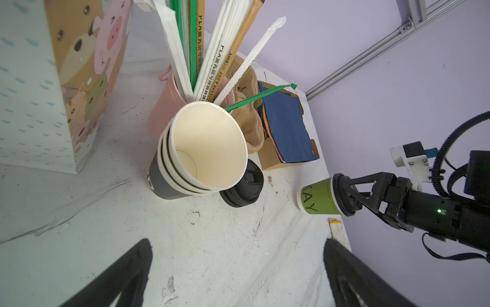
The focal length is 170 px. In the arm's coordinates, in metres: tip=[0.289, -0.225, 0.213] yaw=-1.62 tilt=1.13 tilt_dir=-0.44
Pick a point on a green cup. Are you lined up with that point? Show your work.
Green cup: at (317, 201)
Going straight down, the gripper lands at: (148, 254)
Error right in the image ~ 0.327 m
Error up in the image ~ 0.100 m
Image right, in the arm's axes = (cos(yaw), sin(yaw)) = (cos(-1.62), sin(-1.62)) = (-0.049, -0.999)
Image up, in the arm's axes = (-sin(yaw), cos(yaw)) = (0.999, -0.049)
Move = error right * image right + error up * image up = 0.327 * (-0.049, -0.999) + 0.100 * (0.999, -0.049) = (0.084, -0.332) m
Target = tip + move = (0.289, -0.225) + (0.084, -0.332) = (0.373, -0.557) m
Distance to move = sqrt(0.084**2 + (-0.332)**2) = 0.342 m
Lined up (within 0.02 m)? 0.342 >= 0.02, so no
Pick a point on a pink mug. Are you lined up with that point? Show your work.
Pink mug: at (171, 101)
Going straight down, the gripper lands at: (148, 254)
Error right in the image ~ -0.037 m (measured parallel to the ground, though from here the point appears right of the landing spot)
Error up in the image ~ 0.156 m
Image right, in the arm's axes = (cos(yaw), sin(yaw)) = (cos(-1.62), sin(-1.62)) = (-0.049, -0.999)
Image up, in the arm's axes = (-sin(yaw), cos(yaw)) = (0.999, -0.049)
Move = error right * image right + error up * image up = -0.037 * (-0.049, -0.999) + 0.156 * (0.999, -0.049) = (0.158, 0.029) m
Target = tip + move = (0.289, -0.225) + (0.158, 0.029) = (0.447, -0.196) m
Distance to move = sqrt(0.158**2 + 0.029**2) = 0.161 m
Lined up (within 0.02 m)? 0.161 >= 0.02, so no
